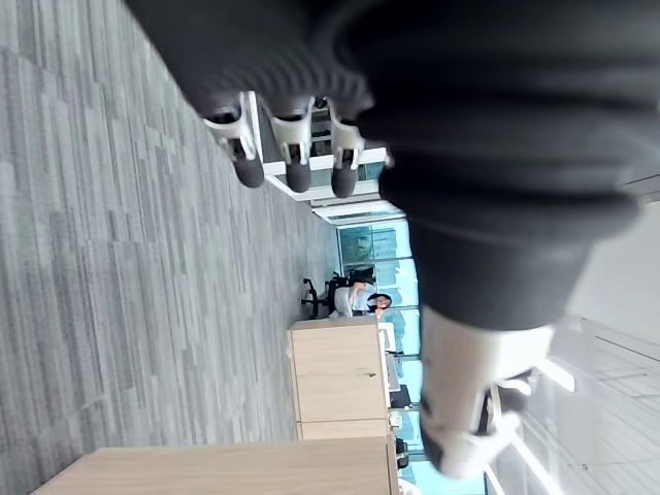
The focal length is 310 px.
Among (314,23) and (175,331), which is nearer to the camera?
(314,23)

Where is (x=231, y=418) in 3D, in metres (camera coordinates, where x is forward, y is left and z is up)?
(1.647, 0.567, -0.857)

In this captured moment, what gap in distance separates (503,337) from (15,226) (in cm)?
104.2

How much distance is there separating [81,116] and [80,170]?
0.176 meters

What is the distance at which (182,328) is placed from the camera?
131.3cm

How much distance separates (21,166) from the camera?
2.481 feet

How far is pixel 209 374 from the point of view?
1.483 m

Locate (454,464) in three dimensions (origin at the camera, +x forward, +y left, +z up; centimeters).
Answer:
(9.6, -3.5, -6.4)

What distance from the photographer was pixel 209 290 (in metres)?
1.565

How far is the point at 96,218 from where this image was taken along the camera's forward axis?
0.959m

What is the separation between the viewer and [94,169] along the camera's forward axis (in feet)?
3.184

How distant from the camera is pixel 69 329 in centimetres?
83.2

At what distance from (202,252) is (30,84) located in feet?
2.834

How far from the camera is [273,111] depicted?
111 mm

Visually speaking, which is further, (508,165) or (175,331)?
(175,331)

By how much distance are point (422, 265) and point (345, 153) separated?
3.16 inches

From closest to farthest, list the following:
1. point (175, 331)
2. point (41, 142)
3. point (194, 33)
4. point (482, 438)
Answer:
point (194, 33) < point (482, 438) < point (41, 142) < point (175, 331)
